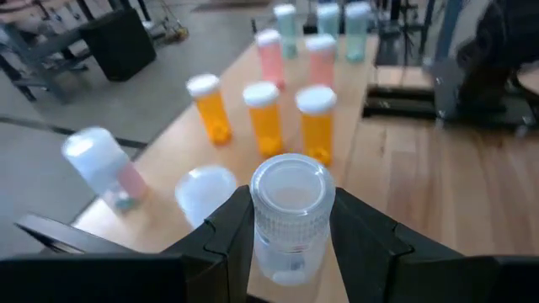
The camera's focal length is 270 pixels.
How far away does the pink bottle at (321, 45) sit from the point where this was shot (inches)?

10.3

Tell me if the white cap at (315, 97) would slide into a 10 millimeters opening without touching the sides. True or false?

False

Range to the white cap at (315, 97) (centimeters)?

19.2

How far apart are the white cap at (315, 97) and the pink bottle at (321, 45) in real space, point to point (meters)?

0.097

